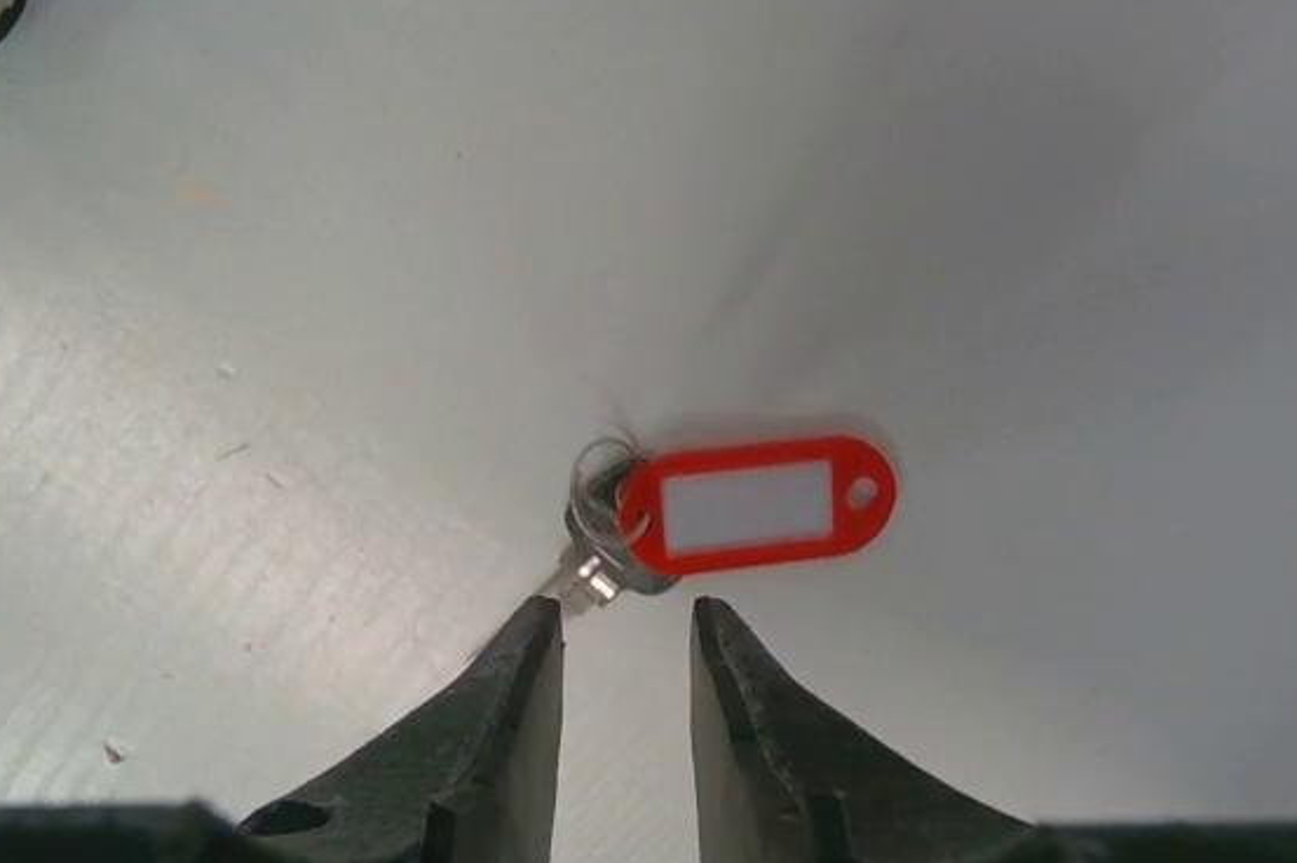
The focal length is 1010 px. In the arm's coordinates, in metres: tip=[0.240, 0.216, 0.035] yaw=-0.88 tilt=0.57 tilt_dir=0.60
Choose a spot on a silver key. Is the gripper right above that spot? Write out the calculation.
Silver key: pixel (601, 571)
Where the gripper would land: (613, 545)
Gap right in the image ≈ -0.002 m
Gap up in the image ≈ -0.005 m
Image right, in the arm's axes = (cos(yaw), sin(yaw)) = (cos(-0.88), sin(-0.88)) = (0.637, -0.771)
Image up, in the arm's axes = (-sin(yaw), cos(yaw)) = (0.771, 0.637)
Move = gap right * image right + gap up * image up = -0.002 * (0.637, -0.771) + (-0.005) * (0.771, 0.637) = (-0.005, -0.002) m
Target = tip + move = (0.240, 0.216) + (-0.005, -0.002) = (0.235, 0.214) m
Length of the move = sqrt((-0.005)^2 + (-0.002)^2) = 0.005 m
Lined up (within 0.02 m)? 0.005 < 0.02, so yes
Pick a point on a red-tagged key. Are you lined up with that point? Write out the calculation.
Red-tagged key: pixel (782, 500)
Where the gripper would land: (613, 545)
Gap right in the image ≈ 0.030 m
Gap up in the image ≈ 0.008 m
Image right, in the arm's axes = (cos(yaw), sin(yaw)) = (cos(-0.88), sin(-0.88)) = (0.637, -0.771)
Image up, in the arm's axes = (-sin(yaw), cos(yaw)) = (0.771, 0.637)
Move = gap right * image right + gap up * image up = 0.030 * (0.637, -0.771) + 0.008 * (0.771, 0.637) = (0.025, -0.018) m
Target = tip + move = (0.240, 0.216) + (0.025, -0.018) = (0.265, 0.198) m
Length of the move = sqrt(0.025^2 + (-0.018)^2) = 0.031 m
Lined up (within 0.02 m)? 0.031 >= 0.02, so no
